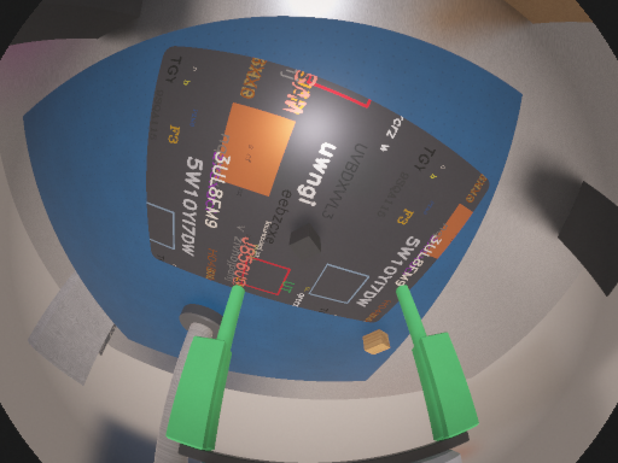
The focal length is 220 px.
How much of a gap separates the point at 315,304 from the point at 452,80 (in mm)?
309

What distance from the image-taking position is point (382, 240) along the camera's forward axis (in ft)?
0.753

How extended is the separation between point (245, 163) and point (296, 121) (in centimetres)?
5.9

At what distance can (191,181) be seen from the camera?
0.195m

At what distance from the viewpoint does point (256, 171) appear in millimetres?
190

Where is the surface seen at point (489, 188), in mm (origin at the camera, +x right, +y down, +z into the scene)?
(205, -49, 188)

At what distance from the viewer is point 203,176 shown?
0.192 meters

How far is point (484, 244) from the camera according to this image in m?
1.201

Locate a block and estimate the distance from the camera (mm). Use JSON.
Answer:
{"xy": [375, 341], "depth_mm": 325}

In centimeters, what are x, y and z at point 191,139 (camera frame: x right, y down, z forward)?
(-10.9, -8.5, 17.1)

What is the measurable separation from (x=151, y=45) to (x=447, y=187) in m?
0.325

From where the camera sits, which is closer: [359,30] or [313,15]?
[359,30]

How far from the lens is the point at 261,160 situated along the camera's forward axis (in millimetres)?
184

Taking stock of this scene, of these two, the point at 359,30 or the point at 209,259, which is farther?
the point at 209,259

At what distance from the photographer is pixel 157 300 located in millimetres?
325

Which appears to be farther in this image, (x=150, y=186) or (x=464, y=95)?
(x=150, y=186)

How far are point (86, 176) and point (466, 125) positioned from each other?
46.1 centimetres

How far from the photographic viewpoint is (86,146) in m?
0.162
